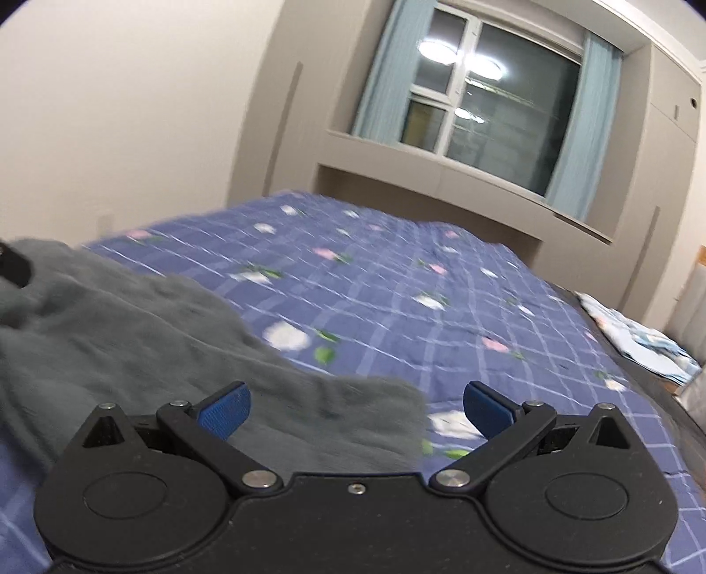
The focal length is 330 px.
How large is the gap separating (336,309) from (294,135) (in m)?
1.682

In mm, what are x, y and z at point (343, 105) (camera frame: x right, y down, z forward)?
(-100, -1257, 1809)

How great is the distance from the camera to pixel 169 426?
0.233 ft

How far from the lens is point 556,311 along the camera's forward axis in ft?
2.291

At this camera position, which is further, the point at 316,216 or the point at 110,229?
the point at 110,229

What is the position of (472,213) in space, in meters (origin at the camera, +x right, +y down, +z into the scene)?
(0.670, -0.541, 1.821)

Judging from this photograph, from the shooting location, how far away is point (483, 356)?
1.299 feet

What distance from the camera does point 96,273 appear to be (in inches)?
9.85

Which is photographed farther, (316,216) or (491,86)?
(491,86)

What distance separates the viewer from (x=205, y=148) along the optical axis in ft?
5.037

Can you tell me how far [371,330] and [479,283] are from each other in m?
0.415

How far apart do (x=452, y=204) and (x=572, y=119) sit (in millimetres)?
1245

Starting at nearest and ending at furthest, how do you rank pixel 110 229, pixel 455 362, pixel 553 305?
pixel 455 362, pixel 553 305, pixel 110 229

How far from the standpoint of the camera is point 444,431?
0.874 ft

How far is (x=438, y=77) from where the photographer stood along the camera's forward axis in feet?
6.619

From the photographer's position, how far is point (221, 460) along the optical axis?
6.1 cm

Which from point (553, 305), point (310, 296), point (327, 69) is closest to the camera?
point (310, 296)

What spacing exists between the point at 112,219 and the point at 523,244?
7.160ft

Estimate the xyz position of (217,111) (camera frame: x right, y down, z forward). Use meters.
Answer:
(-0.787, -1.077, 1.483)

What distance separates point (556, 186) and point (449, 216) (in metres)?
0.918

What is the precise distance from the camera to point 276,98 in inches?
65.64

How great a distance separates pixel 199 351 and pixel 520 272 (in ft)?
3.425
